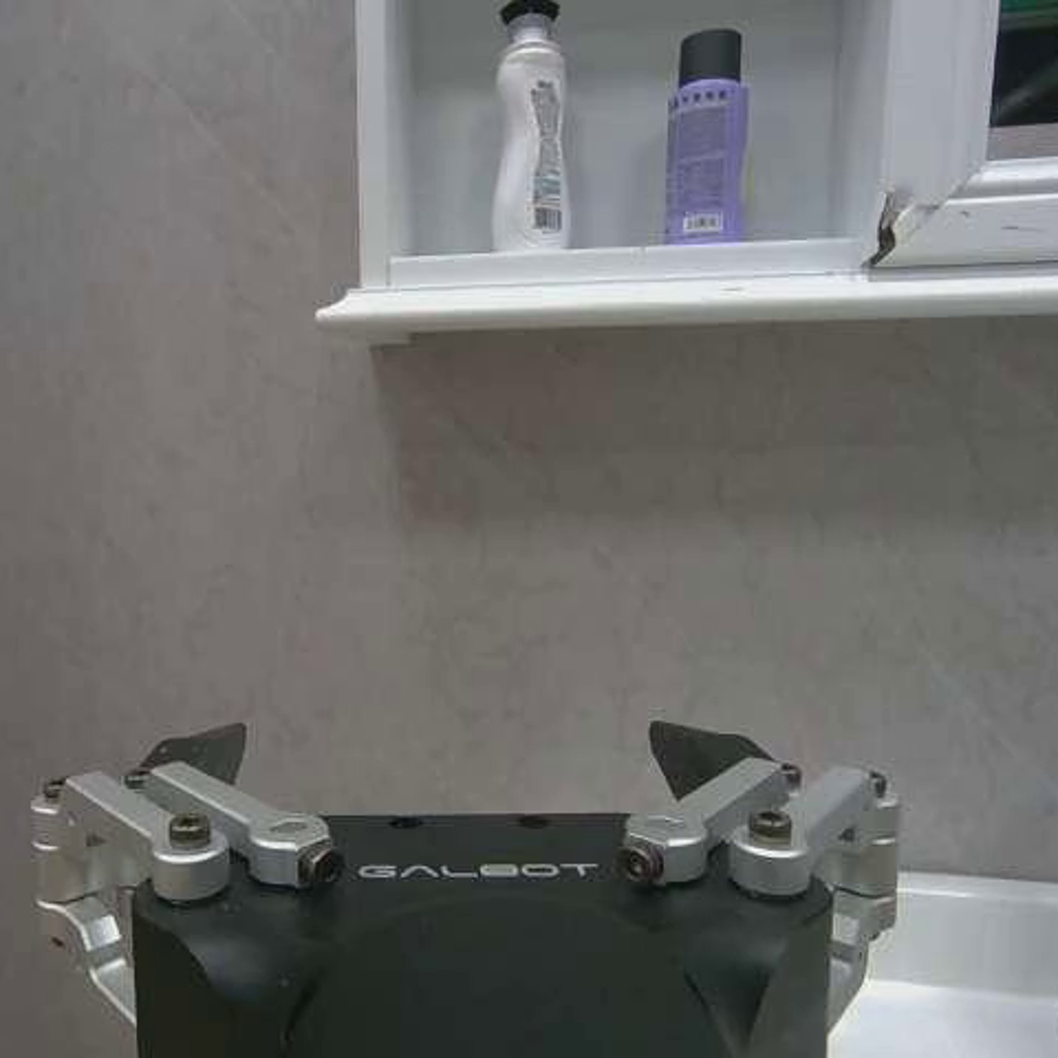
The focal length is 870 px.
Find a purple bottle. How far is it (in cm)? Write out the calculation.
Location: (706, 142)
Edge pixels: (668, 135), (745, 138)
Size in pixels = √((745 − 668)² + (138 − 135)²) = 77 px
True size ≈ 4.1 cm
Distance from the camera = focal length × true size ÷ size in pixels = 870 × 4.1 ÷ 77 = 46.3 cm
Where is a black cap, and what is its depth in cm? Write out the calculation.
Location: (713, 56)
Edge pixels: (682, 57), (741, 57)
Size in pixels = 741 − 682 = 59 px
True size ≈ 3.1 cm
Distance from the camera = focal length × true size ÷ size in pixels = 870 × 3.1 ÷ 59 = 45.7 cm
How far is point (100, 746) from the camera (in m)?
0.684
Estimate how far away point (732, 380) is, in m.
0.554
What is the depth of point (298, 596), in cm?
63.5
